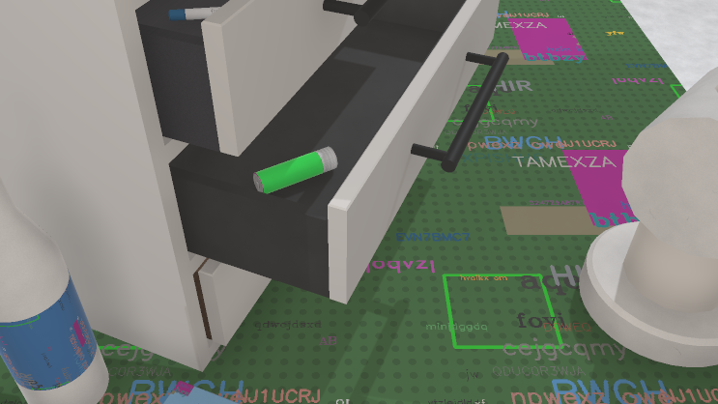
From the viewpoint of this photo, the bottle @ (x=18, y=283) is 39.8cm away.
The distance between the lens and the battery @ (x=295, y=170) is 50.7cm.
The spot at pixel (x=167, y=183) has a depth from the camera of 40.6cm.
Relative to the camera, the spot at pixel (x=316, y=164) sits at a depth of 51.5cm.
